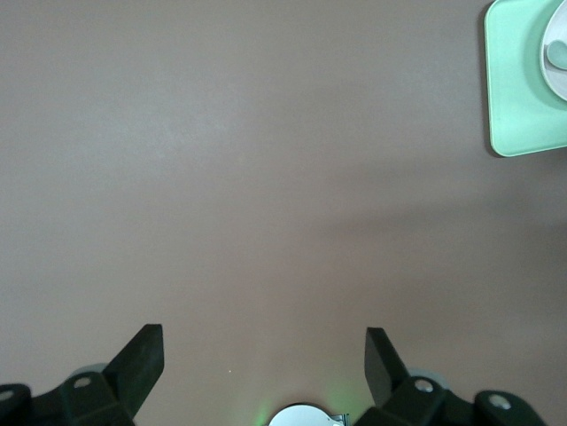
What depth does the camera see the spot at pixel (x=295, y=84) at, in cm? Estimated at 59.9 centimeters.
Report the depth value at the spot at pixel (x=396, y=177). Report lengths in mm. The camera is 634 millimeters from the spot at pixel (x=396, y=177).
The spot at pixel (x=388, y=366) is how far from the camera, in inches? I'd estimate 4.6 inches.
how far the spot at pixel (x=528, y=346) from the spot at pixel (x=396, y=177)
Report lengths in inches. ~18.2 inches
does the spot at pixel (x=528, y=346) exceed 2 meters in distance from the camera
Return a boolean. False
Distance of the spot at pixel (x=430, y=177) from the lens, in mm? That's 635 millimeters.
